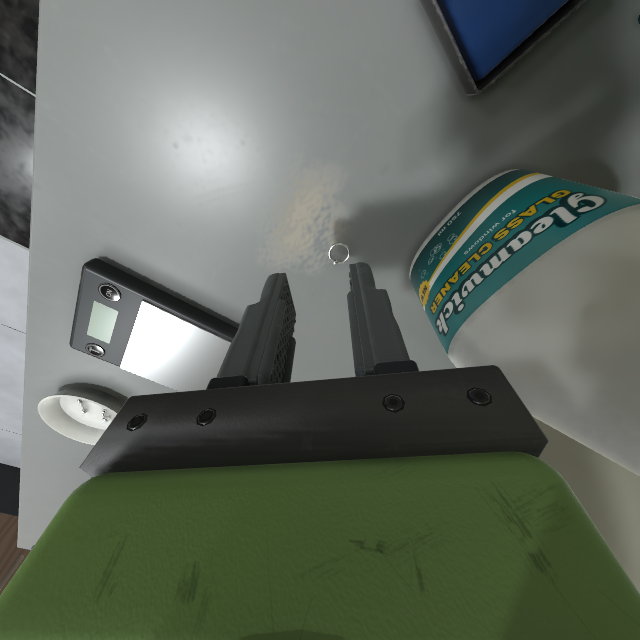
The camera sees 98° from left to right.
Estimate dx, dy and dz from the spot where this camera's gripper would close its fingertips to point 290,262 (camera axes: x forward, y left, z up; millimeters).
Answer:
(79, 25, 32)

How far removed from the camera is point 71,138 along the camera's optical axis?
0.604 ft

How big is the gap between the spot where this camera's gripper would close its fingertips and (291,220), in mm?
86

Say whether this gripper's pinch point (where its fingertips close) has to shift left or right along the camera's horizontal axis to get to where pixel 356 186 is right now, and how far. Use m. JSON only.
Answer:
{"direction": "right", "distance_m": 0.025}

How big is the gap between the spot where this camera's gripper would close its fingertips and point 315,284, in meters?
0.09

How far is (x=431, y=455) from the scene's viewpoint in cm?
5.3

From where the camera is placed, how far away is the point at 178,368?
281 millimetres

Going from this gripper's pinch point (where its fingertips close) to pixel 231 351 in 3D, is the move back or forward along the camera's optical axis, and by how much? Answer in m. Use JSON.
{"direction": "back", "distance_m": 0.054}

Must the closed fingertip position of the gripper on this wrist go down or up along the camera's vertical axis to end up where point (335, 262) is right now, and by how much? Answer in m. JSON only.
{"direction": "up", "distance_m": 0.031}

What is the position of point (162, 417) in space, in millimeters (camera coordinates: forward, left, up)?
(67, 38, -24)

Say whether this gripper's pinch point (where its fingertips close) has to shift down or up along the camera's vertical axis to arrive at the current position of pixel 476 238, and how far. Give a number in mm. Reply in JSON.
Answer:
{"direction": "up", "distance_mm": 31}

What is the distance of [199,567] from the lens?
41mm

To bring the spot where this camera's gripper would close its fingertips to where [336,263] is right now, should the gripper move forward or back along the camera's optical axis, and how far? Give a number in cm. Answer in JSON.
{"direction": "forward", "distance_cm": 7.3}

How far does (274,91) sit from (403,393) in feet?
0.63

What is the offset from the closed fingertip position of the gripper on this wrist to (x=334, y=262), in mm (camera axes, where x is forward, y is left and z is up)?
(73, -11, 31)

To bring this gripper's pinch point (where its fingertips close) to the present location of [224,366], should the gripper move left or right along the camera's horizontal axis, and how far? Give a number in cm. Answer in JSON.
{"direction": "left", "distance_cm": 3.3}

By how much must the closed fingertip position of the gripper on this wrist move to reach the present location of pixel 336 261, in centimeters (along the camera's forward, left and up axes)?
(7.3, -1.3, 3.2)

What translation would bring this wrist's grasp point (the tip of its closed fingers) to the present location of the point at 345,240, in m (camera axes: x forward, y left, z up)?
(0.067, -0.020, 0.047)
